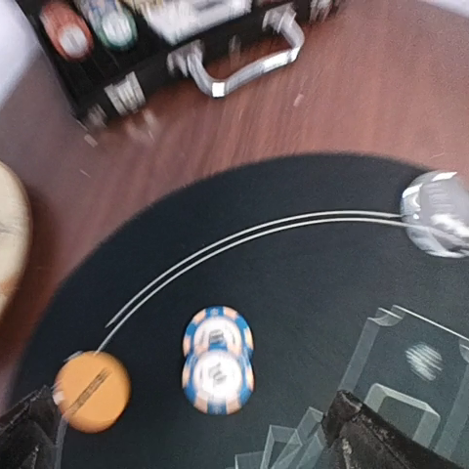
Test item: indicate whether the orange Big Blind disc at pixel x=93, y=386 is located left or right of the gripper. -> Left
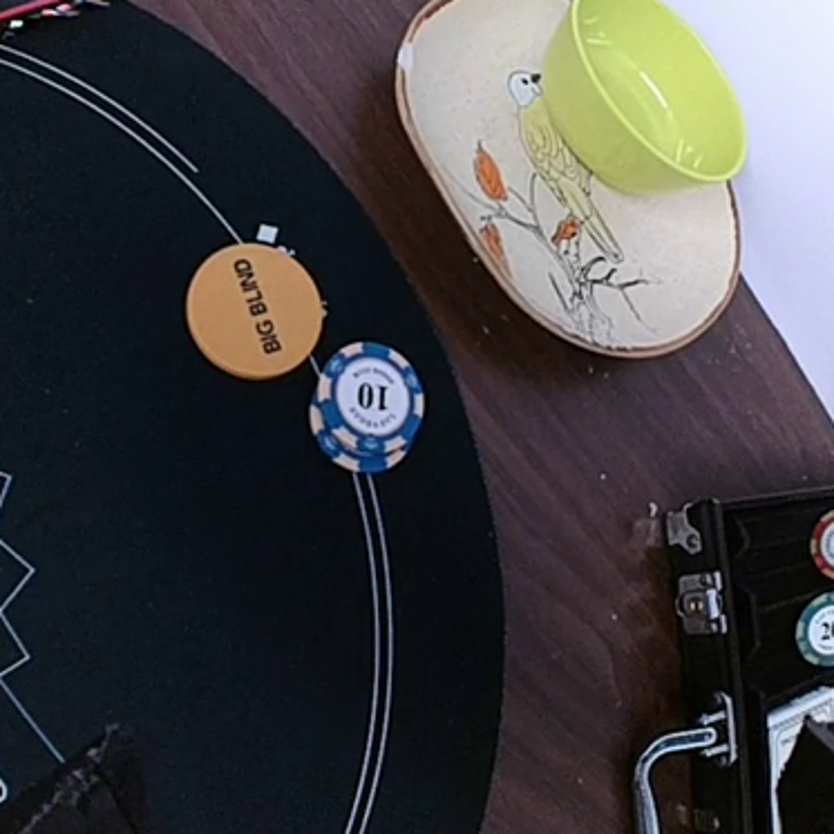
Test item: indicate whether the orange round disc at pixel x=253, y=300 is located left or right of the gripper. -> Left
